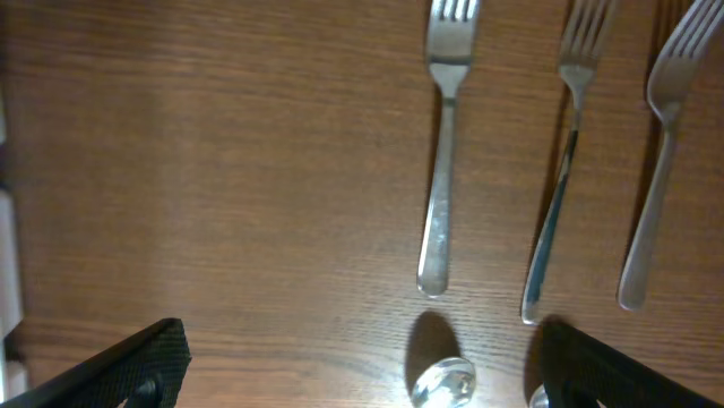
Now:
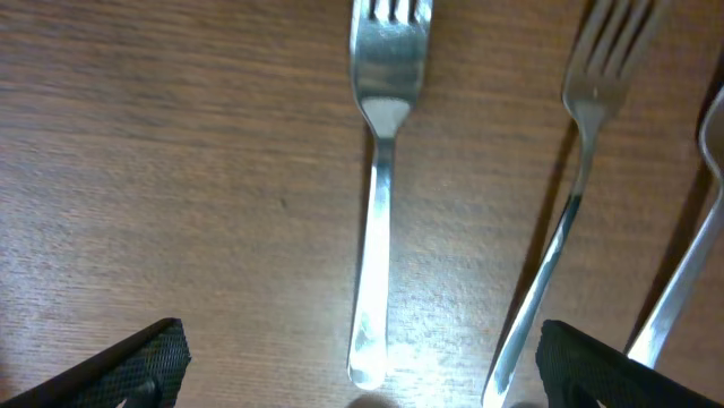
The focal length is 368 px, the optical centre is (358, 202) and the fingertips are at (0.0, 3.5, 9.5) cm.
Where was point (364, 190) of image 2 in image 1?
[433, 135]
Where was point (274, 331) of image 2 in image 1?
[364, 249]
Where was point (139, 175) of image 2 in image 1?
[281, 123]
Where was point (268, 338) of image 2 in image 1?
[359, 256]
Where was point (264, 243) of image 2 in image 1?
[361, 176]
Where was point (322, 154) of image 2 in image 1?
[406, 109]
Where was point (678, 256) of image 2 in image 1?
[647, 184]
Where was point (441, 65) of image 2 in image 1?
[481, 49]
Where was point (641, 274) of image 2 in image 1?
[625, 199]
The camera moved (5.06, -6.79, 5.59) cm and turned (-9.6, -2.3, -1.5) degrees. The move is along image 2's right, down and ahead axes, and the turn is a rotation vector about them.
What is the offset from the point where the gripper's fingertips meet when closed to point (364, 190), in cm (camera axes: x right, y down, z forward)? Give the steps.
In image 1: (433, 135)
Lens distortion: small
Corrected for the turn = (433, 135) rotated by (9.6, 2.3, 1.5) degrees = (455, 70)
Shift in y = 70 - 190 = -120 px
Pixels from centre = 70 - 202 = -132 px
Depth = (focal length × move down - pixels from centre × move ahead) / shift = (368 × (-6.79) - (-132) × 5.59) / (-120) = (-2498.72 - (-737.88)) / (-120) = -1760.84 / (-120) = 14.7 cm
Right of the camera = (x - centre x) × depth / focal length = (364 - 358) × 14.7 / 368 = 0.2 cm
Down from the camera = (y - centre y) × depth / focal length = (190 - 202) × 14.7 / 368 = -0.5 cm
Offset = (right, down, depth) - fingertips = (0.2, -0.5, 14.7) - (0.0, 3.5, 9.5) = (0.2, -4.0, 5.2) cm
Would closing now pinch that exact spot? no
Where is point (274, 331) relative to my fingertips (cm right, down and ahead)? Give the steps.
In image 1: (364, 249)
Lens distortion: small
Corrected for the turn = (364, 249) rotated by (9.6, 2.3, 1.5) degrees = (378, 187)
Shift in y = 187 - 331 = -144 px
Pixels from centre = 187 - 202 = -15 px
Depth = (focal length × move down - pixels from centre × move ahead) / shift = (368 × (-6.79) - (-15) × 5.59) / (-144) = (-2498.72 - (-83.85)) / (-144) = -2414.87 / (-144) = 16.8 cm
Right of the camera = (x - centre x) × depth / focal length = (274 - 358) × 16.8 / 368 = -3.8 cm
Down from the camera = (y - centre y) × depth / focal length = (331 - 202) × 16.8 / 368 = 5.9 cm
Offset = (right, down, depth) - fingertips = (-3.8, 5.9, 16.8) - (0.0, 3.5, 9.5) = (-3.8, 2.4, 7.3) cm
Would closing now pinch that exact spot? no
